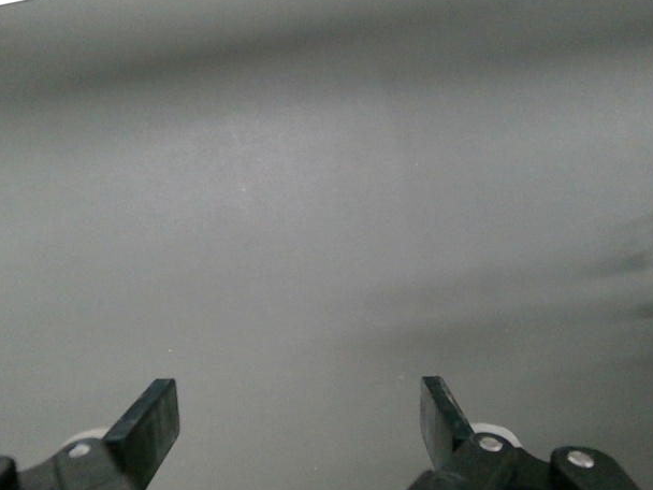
In three-dimensional space, how far apart are the spot at column 611, row 69 and the spot at column 617, row 412?
1. 1.245 m
2. 0.456 m
3. 0.754 m
Answer:
2
Distance between the spot at column 435, row 85 and the spot at column 116, row 10 please
1. 0.299 m
2. 0.431 m
Answer:
2
The spot at column 201, row 182 from the spot at column 379, row 467, distance?
1. 0.702 m
2. 1.046 m
3. 0.471 m
Answer:
3
What is the depth value of the spot at column 611, row 69?
1. 0.365 m
2. 0.526 m
3. 0.758 m
4. 0.253 m
Answer:
2
What distance is the spot at column 435, row 85 from the camera at?
1. 0.902 m
2. 0.538 m
Answer:
2
